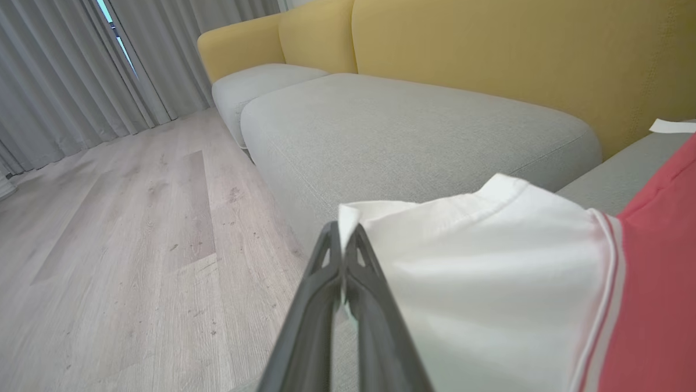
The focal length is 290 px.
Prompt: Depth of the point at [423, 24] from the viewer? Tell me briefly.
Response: The z-distance from the camera to the point at [423, 24] is 0.915 metres.

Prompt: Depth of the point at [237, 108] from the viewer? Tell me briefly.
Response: The z-distance from the camera to the point at [237, 108] is 1.342 metres.

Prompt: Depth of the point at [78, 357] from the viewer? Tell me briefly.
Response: The z-distance from the camera to the point at [78, 357] is 0.686 metres.

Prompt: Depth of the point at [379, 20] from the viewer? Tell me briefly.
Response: The z-distance from the camera to the point at [379, 20] is 1.111 metres.

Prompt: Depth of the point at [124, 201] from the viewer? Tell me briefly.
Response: The z-distance from the camera to the point at [124, 201] is 1.452 metres.

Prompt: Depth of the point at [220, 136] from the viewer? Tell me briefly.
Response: The z-distance from the camera to the point at [220, 136] is 2.077 metres.

